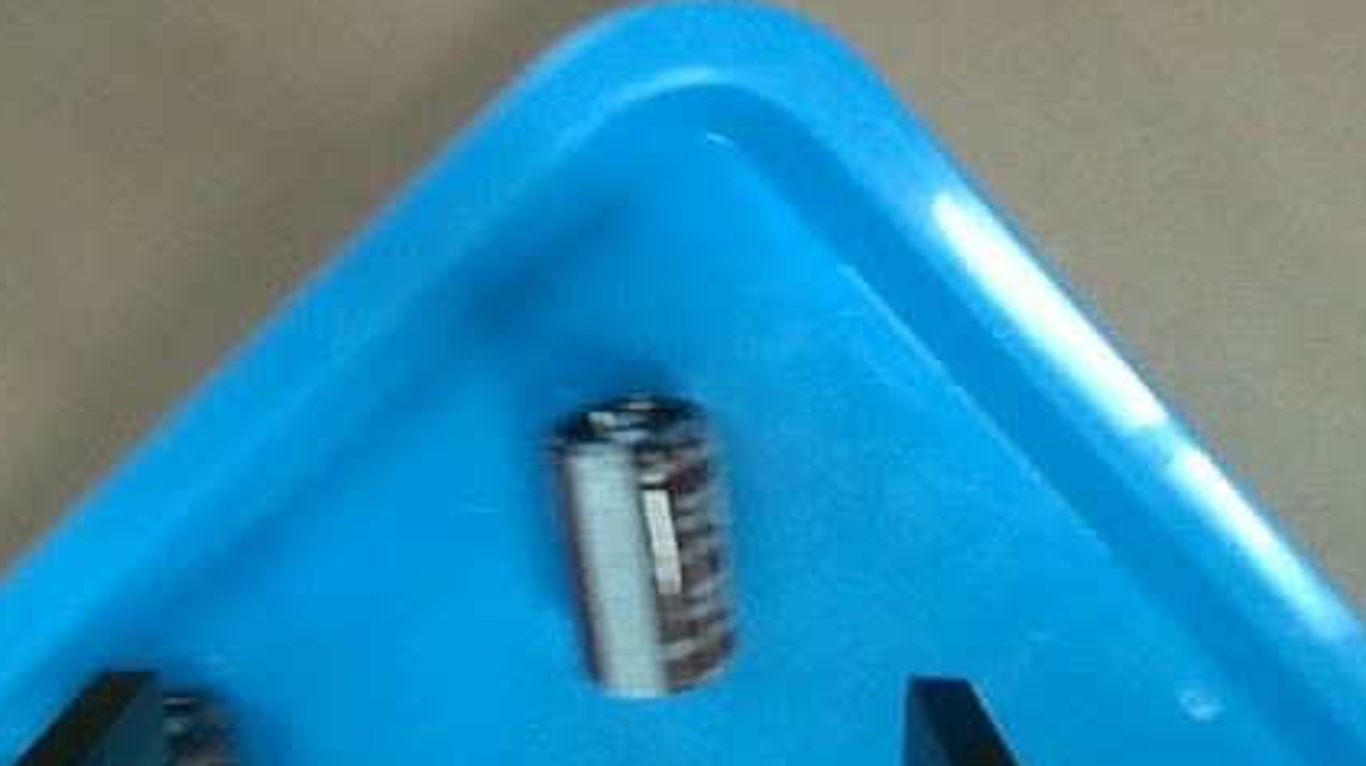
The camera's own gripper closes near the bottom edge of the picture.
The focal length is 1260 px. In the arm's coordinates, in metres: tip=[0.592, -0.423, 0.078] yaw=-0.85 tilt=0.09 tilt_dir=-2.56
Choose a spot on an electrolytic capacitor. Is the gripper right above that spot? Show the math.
Electrolytic capacitor: at (644, 543)
Where the gripper would land: (559, 565)
Error right in the image ≈ 0.014 m
Error up in the image ≈ 0.006 m
Image right, in the arm's axes = (cos(yaw), sin(yaw)) = (cos(-0.85), sin(-0.85)) = (0.660, -0.751)
Image up, in the arm's axes = (-sin(yaw), cos(yaw)) = (0.751, 0.660)
Move = error right × image right + error up × image up = 0.014 × (0.660, -0.751) + 0.006 × (0.751, 0.660) = (0.014, -0.007) m
Target = tip + move = (0.592, -0.423) + (0.014, -0.007) = (0.606, -0.430) m
Length of the move = √(0.014² + (-0.007)²) = 0.016 m
Lined up (within 0.02 m)? 0.016 < 0.02, so yes
